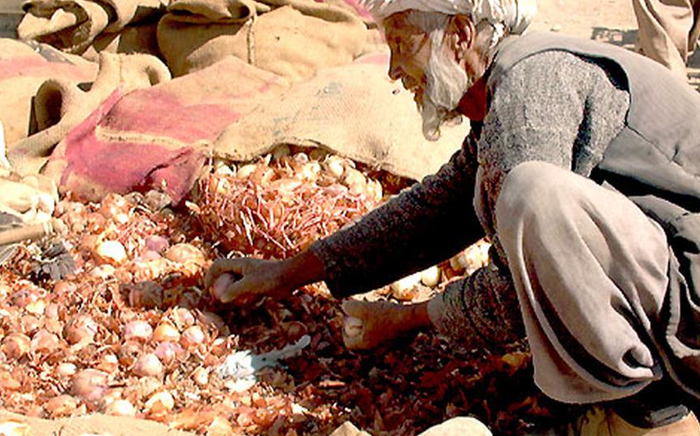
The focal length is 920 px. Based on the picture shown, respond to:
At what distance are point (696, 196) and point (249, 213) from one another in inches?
62.2

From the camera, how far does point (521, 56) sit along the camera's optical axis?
81.0 inches

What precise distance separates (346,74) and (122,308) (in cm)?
147

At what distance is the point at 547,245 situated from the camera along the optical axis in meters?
1.89

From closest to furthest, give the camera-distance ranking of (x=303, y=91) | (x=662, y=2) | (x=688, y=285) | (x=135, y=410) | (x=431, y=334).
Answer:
(x=688, y=285) < (x=135, y=410) < (x=431, y=334) < (x=303, y=91) < (x=662, y=2)

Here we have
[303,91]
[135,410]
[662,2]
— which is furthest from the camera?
[662,2]

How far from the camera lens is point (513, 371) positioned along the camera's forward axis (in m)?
2.63

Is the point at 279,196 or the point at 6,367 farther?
the point at 279,196

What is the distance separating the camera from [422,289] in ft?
10.4

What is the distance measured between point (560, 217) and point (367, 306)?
0.87 m

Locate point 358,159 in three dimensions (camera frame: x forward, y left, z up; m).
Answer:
(3.43, -0.03, 0.22)

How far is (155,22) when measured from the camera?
4.64 meters

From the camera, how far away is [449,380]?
2615 millimetres

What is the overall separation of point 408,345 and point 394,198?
45 cm

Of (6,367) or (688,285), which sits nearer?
(688,285)

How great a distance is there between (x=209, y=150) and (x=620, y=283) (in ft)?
6.55

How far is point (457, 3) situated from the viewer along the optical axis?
83.6 inches

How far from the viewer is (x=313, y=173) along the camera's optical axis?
133 inches

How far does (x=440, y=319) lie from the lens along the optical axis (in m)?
2.49

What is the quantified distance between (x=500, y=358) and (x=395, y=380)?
32cm

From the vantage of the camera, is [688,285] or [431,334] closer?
[688,285]

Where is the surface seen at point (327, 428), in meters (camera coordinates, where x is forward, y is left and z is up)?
(2.41, 0.06, -0.55)

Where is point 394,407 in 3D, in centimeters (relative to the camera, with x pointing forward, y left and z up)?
(252, -12, -52)
